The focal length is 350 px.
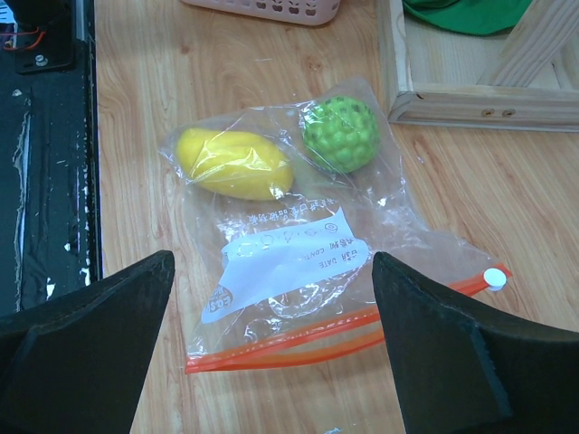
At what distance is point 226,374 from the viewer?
305 mm

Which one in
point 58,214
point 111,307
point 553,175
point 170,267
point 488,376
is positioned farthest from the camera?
point 553,175

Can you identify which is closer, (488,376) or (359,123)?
(488,376)

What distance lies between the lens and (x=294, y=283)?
253mm

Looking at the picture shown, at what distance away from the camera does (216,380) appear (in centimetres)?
30.2

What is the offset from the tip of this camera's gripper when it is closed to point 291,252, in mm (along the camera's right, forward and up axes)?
(10, 103, -8)

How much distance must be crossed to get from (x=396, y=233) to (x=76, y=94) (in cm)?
41.2

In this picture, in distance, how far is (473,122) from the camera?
405mm

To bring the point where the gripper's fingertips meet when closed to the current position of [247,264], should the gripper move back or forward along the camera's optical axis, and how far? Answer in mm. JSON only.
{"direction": "forward", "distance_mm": 102}

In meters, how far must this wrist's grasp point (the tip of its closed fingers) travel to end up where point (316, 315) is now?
0.112

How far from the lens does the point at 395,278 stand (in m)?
0.119

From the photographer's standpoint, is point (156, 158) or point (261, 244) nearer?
point (261, 244)

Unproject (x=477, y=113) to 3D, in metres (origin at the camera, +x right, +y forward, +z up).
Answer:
(0.214, 0.392, 0.114)

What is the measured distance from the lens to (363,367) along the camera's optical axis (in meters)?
0.308

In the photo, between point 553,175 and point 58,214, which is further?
point 553,175

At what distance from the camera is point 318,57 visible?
46.0cm

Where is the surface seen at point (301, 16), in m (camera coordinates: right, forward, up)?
(0.020, 0.461, 0.262)

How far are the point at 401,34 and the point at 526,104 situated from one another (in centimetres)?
15.8

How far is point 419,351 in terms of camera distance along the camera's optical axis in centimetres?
9.9

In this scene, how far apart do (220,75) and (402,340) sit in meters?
0.415

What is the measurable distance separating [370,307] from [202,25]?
0.440m

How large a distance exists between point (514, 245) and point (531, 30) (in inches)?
7.97

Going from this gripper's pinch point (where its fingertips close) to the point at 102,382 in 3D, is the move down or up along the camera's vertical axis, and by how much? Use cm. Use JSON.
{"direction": "down", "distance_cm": 2.5}

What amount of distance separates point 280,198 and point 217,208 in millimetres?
68

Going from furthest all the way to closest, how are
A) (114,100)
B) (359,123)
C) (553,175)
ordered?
(114,100)
(553,175)
(359,123)

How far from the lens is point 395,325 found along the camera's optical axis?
119 millimetres

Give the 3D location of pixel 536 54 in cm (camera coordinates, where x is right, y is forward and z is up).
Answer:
(24.1, 33.5, 15.4)
